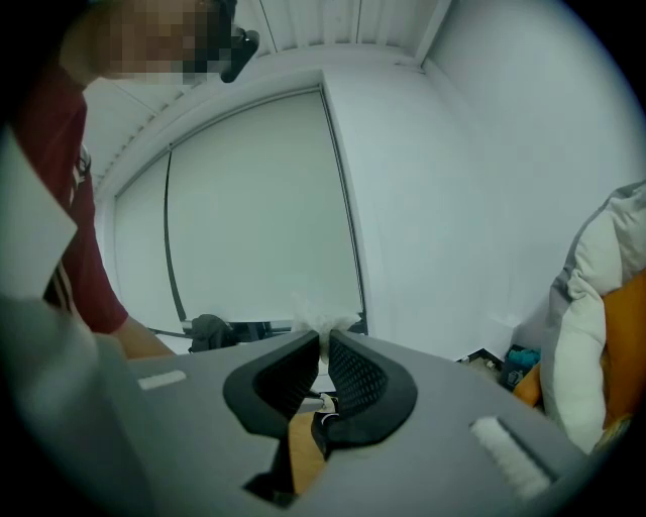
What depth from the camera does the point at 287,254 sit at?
1034 mm

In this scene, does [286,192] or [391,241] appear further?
[286,192]

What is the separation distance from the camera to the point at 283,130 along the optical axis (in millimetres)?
1003

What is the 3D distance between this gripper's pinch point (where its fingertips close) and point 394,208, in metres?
0.85

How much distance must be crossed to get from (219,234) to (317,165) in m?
0.92

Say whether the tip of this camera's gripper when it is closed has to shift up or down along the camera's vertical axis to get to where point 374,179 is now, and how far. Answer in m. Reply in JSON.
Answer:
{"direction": "up", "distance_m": 0.489}

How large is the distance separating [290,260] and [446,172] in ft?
3.99

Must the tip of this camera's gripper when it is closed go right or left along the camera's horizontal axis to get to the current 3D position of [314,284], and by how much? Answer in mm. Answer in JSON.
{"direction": "left", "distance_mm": 67}

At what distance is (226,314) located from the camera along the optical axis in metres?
1.08

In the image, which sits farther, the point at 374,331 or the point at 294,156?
the point at 294,156

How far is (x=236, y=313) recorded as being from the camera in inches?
42.38

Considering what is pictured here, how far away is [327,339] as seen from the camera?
0.332ft

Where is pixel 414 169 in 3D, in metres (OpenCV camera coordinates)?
(0.543, -0.527, 0.778)

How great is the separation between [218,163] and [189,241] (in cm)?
73.6

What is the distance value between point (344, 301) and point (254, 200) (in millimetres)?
979

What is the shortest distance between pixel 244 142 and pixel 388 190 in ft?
3.96

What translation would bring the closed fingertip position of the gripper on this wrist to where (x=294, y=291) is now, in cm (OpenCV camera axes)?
(-21.1, 19.9, 93.5)

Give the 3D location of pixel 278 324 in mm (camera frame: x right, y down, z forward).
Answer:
(-428, 628, 1278)

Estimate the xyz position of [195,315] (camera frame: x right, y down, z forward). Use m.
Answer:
(-1.210, 0.560, 1.108)

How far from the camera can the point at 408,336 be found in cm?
82.3

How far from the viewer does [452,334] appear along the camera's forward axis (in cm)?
80.6

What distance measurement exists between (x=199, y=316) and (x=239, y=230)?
0.87 m

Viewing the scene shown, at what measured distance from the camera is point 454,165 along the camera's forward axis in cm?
75.7

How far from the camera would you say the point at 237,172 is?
1032mm

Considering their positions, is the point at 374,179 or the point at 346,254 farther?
the point at 346,254
